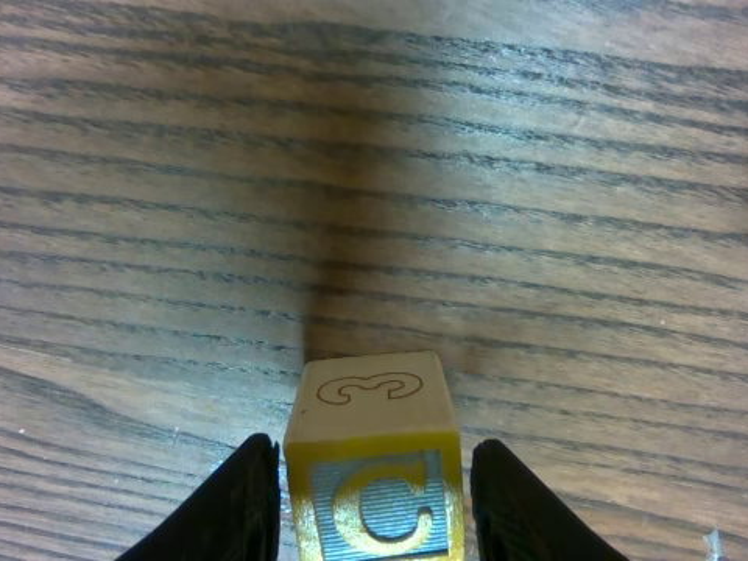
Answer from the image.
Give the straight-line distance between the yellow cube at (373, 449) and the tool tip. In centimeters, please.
My estimate: 1.5 cm.
